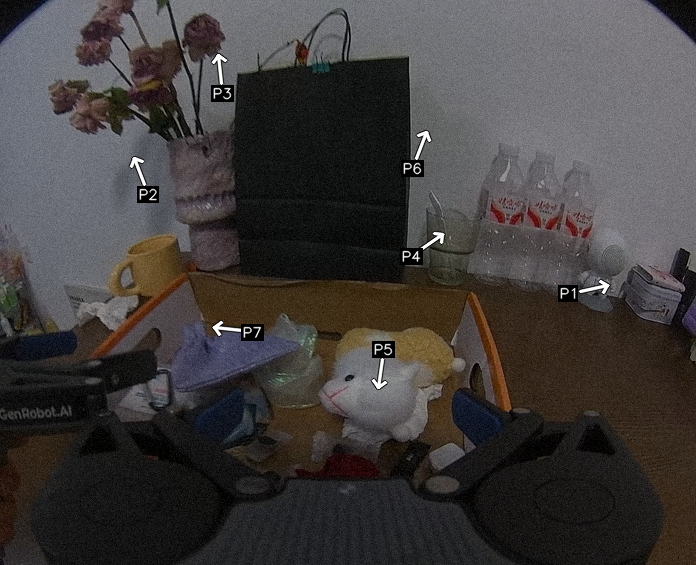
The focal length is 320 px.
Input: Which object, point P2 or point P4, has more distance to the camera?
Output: Point P2.
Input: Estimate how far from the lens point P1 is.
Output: 0.418 m.
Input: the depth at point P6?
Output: 0.441 m.
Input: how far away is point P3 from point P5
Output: 0.626 m.
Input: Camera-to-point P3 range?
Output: 0.421 m.
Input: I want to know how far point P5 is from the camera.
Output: 0.199 m.
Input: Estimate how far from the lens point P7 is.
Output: 0.383 m.
